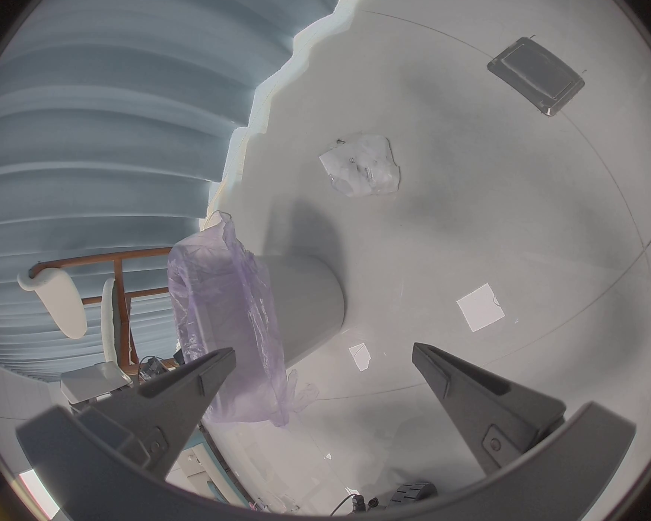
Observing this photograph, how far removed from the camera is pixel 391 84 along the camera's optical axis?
0.242 m

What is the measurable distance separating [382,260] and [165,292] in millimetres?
1029

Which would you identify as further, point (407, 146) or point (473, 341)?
point (407, 146)

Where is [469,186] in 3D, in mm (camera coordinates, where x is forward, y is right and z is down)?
(199, 182, -92)

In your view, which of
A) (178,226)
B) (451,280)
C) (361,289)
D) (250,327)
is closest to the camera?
(250,327)

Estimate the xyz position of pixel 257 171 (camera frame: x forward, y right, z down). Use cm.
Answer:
(49.8, -19.3, -25.1)

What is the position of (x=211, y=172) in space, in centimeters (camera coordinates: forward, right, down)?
(56.1, -38.7, -29.4)

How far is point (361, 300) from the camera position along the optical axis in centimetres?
31.6

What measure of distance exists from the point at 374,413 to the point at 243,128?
849 mm

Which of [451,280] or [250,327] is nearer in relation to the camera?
[250,327]

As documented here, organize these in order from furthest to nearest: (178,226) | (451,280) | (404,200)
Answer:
(178,226) → (404,200) → (451,280)

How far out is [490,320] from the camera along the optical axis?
0.186 meters

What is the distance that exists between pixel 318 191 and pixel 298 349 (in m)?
0.280

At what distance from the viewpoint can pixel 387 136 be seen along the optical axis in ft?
0.863

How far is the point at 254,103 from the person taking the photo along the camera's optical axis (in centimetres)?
48.1

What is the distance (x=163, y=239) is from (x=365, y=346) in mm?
873

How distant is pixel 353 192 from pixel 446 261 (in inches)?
5.99

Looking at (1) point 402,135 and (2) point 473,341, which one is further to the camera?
(1) point 402,135

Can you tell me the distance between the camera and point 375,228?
0.292 m

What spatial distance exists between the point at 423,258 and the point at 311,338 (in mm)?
193

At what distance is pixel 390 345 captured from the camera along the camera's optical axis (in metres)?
0.280

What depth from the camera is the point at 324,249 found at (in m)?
0.361

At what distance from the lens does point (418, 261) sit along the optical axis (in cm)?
24.9
